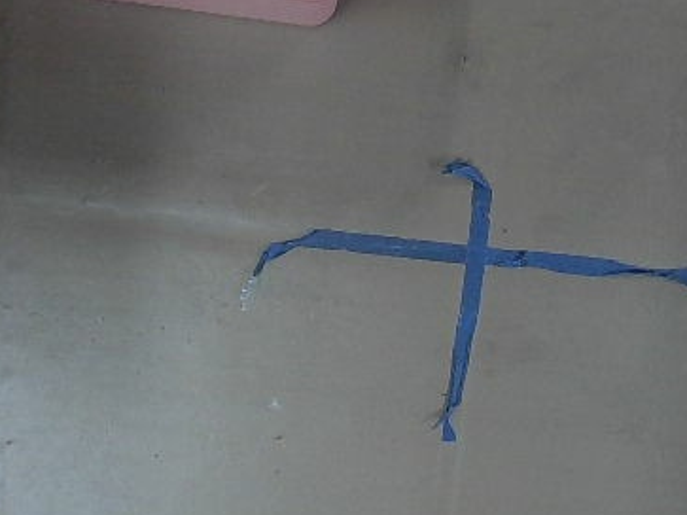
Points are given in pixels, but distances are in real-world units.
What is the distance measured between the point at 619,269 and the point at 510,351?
7.2cm

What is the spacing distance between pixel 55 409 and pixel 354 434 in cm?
16.3

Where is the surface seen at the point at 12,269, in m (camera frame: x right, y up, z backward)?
(-0.176, -0.007, -0.470)

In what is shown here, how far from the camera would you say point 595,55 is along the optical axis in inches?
18.09

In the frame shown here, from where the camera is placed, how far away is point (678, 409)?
47.0 centimetres

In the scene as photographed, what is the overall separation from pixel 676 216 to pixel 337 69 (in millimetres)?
193

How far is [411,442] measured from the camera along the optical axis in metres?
0.473

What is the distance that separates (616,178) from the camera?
46.3 centimetres

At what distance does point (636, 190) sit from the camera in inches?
18.24

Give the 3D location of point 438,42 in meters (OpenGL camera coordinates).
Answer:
(0.048, 0.109, -0.461)

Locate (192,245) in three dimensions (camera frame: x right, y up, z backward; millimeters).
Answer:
(-80, 6, -468)

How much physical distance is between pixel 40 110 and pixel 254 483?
0.227 m

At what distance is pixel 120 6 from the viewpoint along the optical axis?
0.462m

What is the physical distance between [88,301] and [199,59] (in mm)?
140

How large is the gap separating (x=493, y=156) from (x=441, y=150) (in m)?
0.027

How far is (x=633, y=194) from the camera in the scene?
1.520 feet

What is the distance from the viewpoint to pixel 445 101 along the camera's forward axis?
18.20 inches

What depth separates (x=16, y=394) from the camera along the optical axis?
18.66 inches
